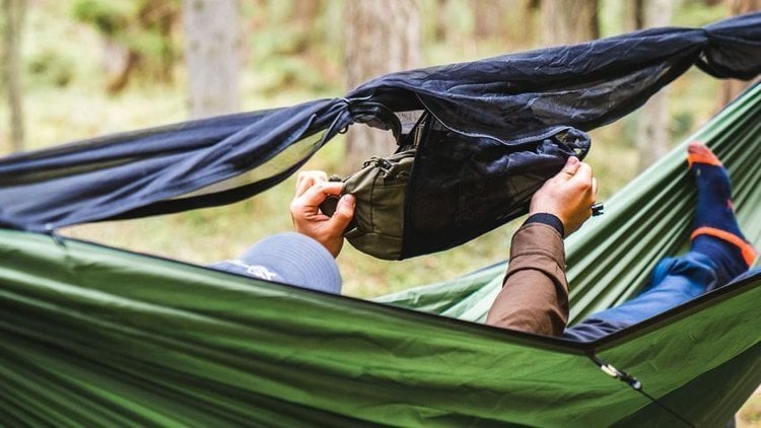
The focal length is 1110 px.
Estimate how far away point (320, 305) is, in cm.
99.7
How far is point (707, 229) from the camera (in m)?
1.577
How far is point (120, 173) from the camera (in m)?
1.025
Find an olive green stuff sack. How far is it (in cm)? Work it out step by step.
Position in the image: (448, 188)
Edge pixels: (347, 228), (589, 141)
Size in the image = sqrt((589 - 347)**2 + (228 - 141)**2) = 257 px
Actual size ~ 28.0 cm
Depth = focal length * actual size / size in the image = 1110 * 28.0 / 257 = 120.9 cm
